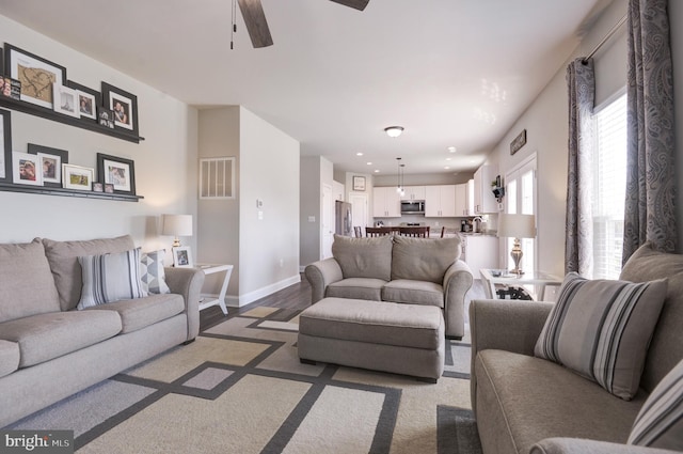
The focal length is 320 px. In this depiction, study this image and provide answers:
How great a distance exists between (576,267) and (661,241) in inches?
36.7

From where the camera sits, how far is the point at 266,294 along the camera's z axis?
4820 millimetres

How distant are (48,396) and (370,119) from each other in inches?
171

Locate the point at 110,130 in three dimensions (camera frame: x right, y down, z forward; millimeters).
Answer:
(-2291, -952, 3189)

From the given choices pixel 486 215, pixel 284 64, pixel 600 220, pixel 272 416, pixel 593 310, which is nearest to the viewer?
pixel 593 310

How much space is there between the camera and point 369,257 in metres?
3.71

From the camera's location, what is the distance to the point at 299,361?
2471 mm

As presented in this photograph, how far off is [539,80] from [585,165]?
4.78 ft

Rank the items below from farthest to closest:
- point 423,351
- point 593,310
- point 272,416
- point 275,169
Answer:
1. point 275,169
2. point 423,351
3. point 272,416
4. point 593,310

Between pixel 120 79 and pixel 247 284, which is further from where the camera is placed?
pixel 247 284

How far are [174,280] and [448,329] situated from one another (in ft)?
8.22

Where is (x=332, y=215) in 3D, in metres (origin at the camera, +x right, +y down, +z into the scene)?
(-0.22, -0.29, 7.91)

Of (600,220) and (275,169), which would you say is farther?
(275,169)

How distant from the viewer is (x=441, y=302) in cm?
296

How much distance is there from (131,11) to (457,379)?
350 centimetres

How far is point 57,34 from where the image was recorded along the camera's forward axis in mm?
2666

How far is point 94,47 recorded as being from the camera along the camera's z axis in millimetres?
2857

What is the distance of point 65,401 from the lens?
1.94 metres

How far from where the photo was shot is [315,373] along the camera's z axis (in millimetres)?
2297

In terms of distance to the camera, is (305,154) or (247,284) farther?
(305,154)

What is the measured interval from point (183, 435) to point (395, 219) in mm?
8758

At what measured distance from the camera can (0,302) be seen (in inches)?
78.6

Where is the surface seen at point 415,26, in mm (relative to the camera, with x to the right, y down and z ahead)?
(573, -1549, 2484)
